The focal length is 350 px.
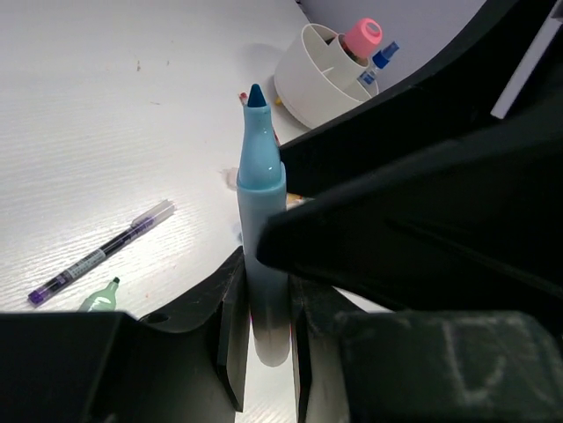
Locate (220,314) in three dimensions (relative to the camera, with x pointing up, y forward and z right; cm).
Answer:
(-2.2, 7.7, -1.4)

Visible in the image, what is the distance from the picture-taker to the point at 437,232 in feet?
0.26

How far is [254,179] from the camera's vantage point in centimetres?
9.2

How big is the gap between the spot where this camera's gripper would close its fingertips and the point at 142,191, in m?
0.23

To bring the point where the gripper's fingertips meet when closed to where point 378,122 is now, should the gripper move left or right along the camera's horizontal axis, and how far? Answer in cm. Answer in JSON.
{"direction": "right", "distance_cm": 4.0}

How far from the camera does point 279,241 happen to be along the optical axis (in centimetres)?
8.7

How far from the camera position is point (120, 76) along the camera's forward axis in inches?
15.09

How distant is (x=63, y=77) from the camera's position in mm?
342

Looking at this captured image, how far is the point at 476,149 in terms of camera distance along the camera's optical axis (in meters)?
0.07

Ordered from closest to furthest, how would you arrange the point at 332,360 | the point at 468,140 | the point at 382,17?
the point at 332,360
the point at 468,140
the point at 382,17

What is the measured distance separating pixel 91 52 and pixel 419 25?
23.16 inches

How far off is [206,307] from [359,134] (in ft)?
0.26

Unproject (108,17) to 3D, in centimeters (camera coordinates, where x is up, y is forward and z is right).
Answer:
(24.2, 41.4, -21.3)

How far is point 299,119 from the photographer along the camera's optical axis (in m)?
0.52

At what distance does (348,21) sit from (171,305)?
2.720ft

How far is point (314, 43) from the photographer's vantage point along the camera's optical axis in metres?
0.51

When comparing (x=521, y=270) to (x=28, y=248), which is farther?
(x=28, y=248)

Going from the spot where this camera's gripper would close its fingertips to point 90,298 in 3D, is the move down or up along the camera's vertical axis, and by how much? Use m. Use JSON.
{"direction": "down", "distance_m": 0.046}

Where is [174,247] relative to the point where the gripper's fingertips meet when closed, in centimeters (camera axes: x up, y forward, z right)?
(-1.3, 18.0, -9.9)

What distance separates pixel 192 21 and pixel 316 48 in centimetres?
18.8

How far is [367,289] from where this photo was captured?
0.09 meters

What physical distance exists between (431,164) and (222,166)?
0.35 metres

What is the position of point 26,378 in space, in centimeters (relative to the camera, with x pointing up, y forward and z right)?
(-1.5, 3.1, -2.3)

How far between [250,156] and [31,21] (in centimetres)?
40.4

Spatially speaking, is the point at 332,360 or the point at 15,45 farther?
the point at 15,45

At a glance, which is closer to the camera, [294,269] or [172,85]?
[294,269]

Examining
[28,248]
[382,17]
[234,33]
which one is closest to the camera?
[28,248]
